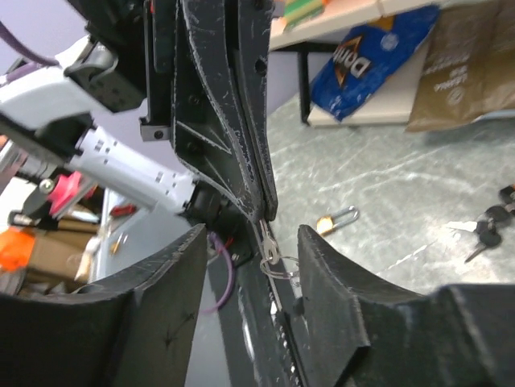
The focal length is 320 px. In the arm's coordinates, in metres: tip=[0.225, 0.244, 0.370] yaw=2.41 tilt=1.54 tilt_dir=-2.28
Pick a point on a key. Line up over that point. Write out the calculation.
Key: at (491, 239)
Going straight down, the gripper lands at: (427, 355)
Error right in the image ≈ 0.113 m
Error up in the image ≈ 0.119 m
Image right, in the arm's axes = (cos(yaw), sin(yaw)) = (cos(2.41), sin(2.41)) = (-0.744, 0.668)
Image up, in the arm's axes = (-sin(yaw), cos(yaw)) = (-0.668, -0.744)
Move = error right · image right + error up · image up = 0.113 · (-0.744, 0.668) + 0.119 · (-0.668, -0.744) = (-0.164, -0.013) m
Target = tip + move = (0.225, 0.244) + (-0.164, -0.013) = (0.061, 0.231) m
Length of the move = √((-0.164)² + (-0.013)²) = 0.165 m
Lined up to begin with (within 0.02 m)? 0.165 ≥ 0.02, so no
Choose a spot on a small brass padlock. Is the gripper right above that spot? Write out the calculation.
Small brass padlock: at (326, 225)
Going straight down, the gripper lands at: (427, 355)
Error right in the image ≈ -0.105 m
Error up in the image ≈ 0.217 m
Image right, in the arm's axes = (cos(yaw), sin(yaw)) = (cos(2.41), sin(2.41)) = (-0.744, 0.668)
Image up, in the arm's axes = (-sin(yaw), cos(yaw)) = (-0.668, -0.744)
Move = error right · image right + error up · image up = -0.105 · (-0.744, 0.668) + 0.217 · (-0.668, -0.744) = (-0.067, -0.232) m
Target = tip + move = (0.225, 0.244) + (-0.067, -0.232) = (0.158, 0.012) m
Length of the move = √((-0.067)² + (-0.232)²) = 0.241 m
Lined up (within 0.02 m)? 0.241 ≥ 0.02, so no
